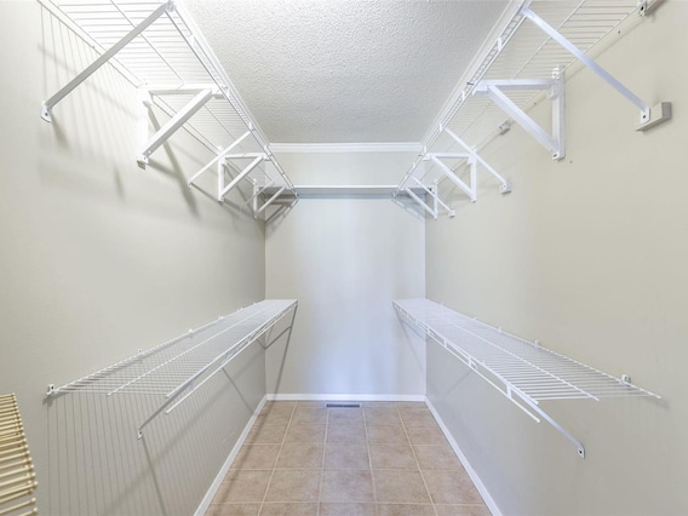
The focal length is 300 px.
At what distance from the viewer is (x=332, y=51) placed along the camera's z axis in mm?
1430

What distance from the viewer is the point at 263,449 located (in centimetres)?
207

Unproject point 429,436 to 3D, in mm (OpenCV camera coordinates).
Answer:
(624, 1309, 2228)

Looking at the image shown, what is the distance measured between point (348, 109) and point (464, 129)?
0.75m

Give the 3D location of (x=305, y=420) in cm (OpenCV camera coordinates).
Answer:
(-31, 131, 243)

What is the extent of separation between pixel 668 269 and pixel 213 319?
5.90 feet

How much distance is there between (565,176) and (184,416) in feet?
5.94

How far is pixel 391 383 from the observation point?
2.77 m

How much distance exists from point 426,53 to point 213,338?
1660 mm

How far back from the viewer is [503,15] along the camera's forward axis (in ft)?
4.04

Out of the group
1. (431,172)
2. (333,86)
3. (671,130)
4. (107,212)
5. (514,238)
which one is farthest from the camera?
(431,172)

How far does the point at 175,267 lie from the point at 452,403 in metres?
1.94

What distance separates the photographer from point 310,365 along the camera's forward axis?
2.77 metres

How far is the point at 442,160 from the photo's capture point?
2.23m

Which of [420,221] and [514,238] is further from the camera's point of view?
[420,221]

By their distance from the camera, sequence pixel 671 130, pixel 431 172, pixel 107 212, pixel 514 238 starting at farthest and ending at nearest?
pixel 431 172 > pixel 514 238 > pixel 107 212 > pixel 671 130

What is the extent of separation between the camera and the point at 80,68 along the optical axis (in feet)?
2.78

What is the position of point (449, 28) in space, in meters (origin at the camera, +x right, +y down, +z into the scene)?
(0.45, -0.98, 1.30)

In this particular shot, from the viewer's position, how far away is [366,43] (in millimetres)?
1375

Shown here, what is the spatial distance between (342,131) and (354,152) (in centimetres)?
34

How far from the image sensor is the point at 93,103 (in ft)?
2.96

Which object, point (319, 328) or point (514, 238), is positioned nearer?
point (514, 238)

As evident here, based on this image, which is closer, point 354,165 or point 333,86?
point 333,86
